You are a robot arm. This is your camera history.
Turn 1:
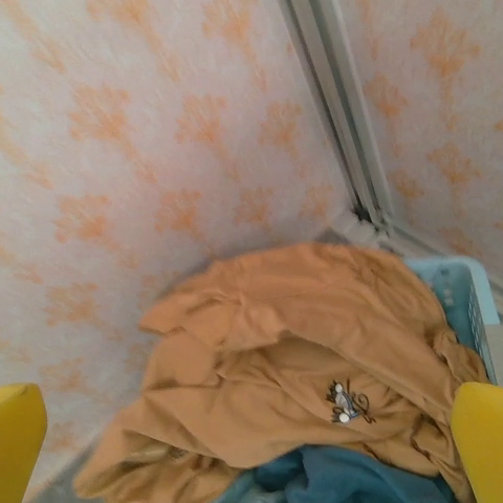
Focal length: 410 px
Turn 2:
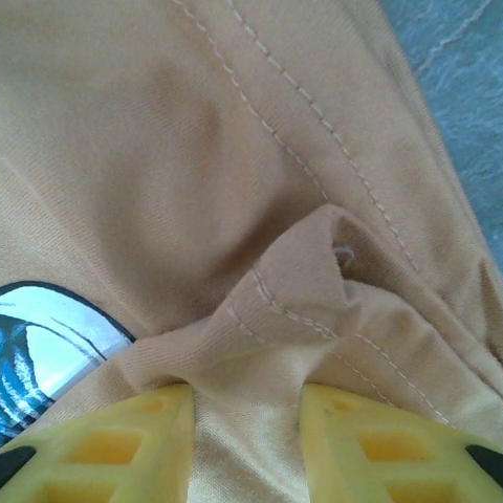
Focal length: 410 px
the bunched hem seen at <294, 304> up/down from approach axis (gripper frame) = up 3 cm
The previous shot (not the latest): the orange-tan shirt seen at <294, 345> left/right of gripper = right
